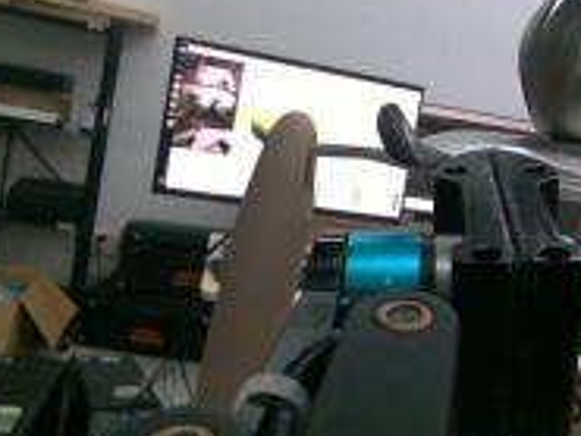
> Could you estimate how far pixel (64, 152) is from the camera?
Roughly 2.96 m
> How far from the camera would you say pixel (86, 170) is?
Roughly 2.98 m
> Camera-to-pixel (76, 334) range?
Roughly 2.79 m
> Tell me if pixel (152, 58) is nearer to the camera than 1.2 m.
No
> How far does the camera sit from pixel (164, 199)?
Roughly 2.97 m
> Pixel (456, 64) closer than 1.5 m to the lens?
No
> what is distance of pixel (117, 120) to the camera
Roughly 2.91 m
